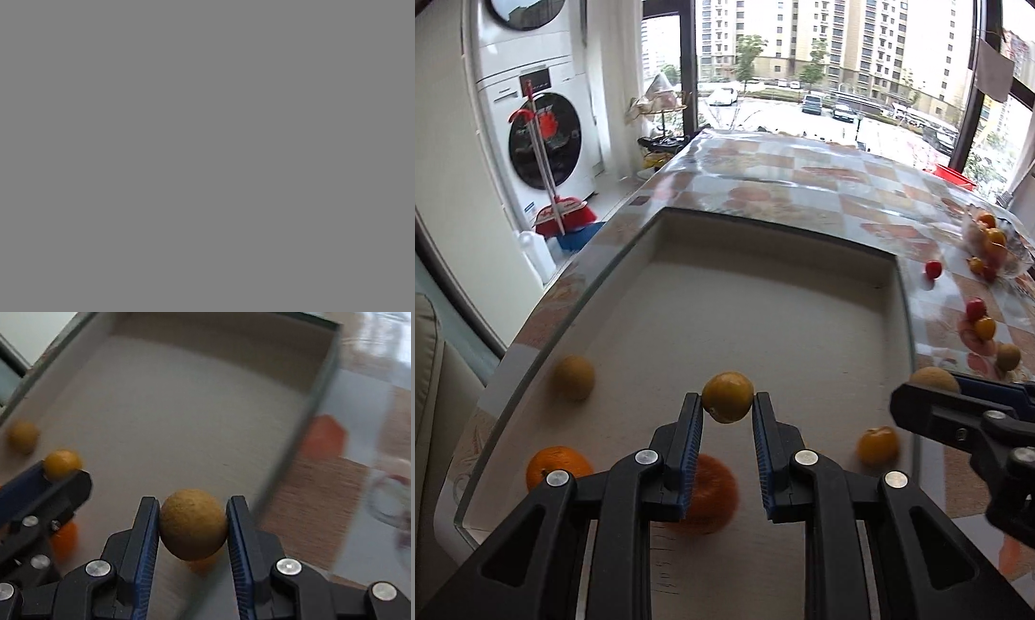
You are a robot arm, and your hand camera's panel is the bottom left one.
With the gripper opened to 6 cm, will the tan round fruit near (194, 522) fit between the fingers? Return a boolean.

True

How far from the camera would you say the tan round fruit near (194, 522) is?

Seen from the camera, the tan round fruit near (194, 522) lies at a depth of 4.3 in.

